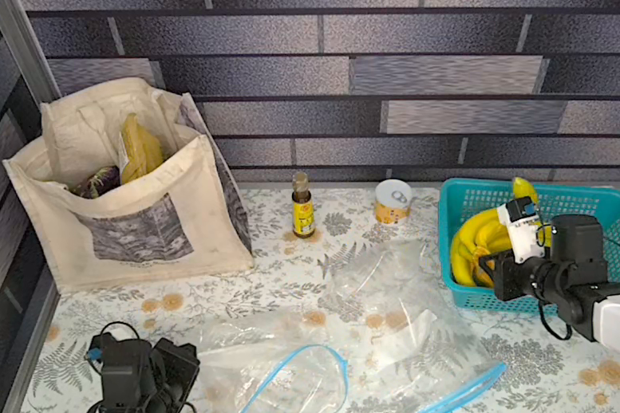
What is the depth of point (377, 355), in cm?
97.7
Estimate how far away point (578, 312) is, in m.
0.701
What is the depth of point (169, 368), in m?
0.776
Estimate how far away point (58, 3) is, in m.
0.953
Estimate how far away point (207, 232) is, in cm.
101.6
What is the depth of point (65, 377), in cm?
95.7
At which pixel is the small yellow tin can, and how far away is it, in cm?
(392, 196), 113.7 cm
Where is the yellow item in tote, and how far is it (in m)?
(145, 150), 0.969 m
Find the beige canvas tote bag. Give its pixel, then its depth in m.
(126, 183), 0.855 m
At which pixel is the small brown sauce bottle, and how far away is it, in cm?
(303, 199), 107.7 cm
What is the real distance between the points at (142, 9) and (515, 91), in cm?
68.9
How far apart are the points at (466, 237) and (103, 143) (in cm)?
65.8
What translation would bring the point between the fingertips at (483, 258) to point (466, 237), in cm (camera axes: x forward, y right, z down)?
3.3, -2.0, -3.5
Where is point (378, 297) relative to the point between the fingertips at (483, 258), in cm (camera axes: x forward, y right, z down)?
10.0, -16.4, 7.4
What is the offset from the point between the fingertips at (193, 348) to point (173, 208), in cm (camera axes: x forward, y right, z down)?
3.6, -4.1, -21.4
